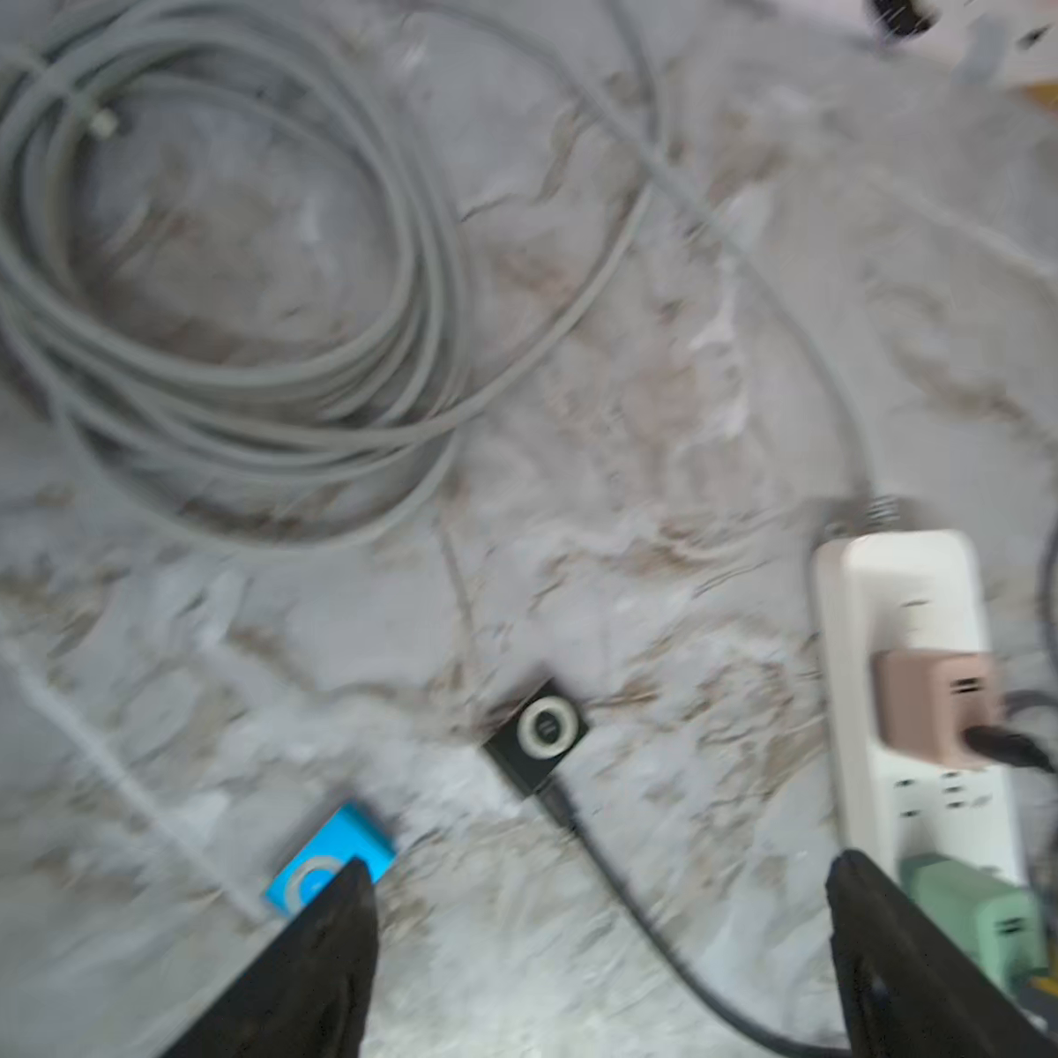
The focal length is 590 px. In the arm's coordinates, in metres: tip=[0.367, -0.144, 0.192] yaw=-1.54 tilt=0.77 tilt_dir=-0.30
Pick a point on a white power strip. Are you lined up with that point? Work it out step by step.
White power strip: at (896, 582)
Going straight down, the gripper lands at: (482, 777)
Offset right in the image ≈ 0.187 m
Offset up in the image ≈ 0.080 m
Image right, in the arm's axes = (cos(yaw), sin(yaw)) = (cos(-1.54), sin(-1.54)) = (0.031, -1.000)
Image up, in the arm's axes = (-sin(yaw), cos(yaw)) = (1.000, 0.031)
Move = offset right × image right + offset up × image up = 0.187 × (0.031, -1.000) + 0.080 × (1.000, 0.031) = (0.086, -0.185) m
New position = tip + move = (0.367, -0.144) + (0.086, -0.185) = (0.453, -0.329) m
Length of the move = √(0.086² + (-0.185)²) = 0.204 m
Lined up (within 0.02 m)? 0.204 ≥ 0.02, so no
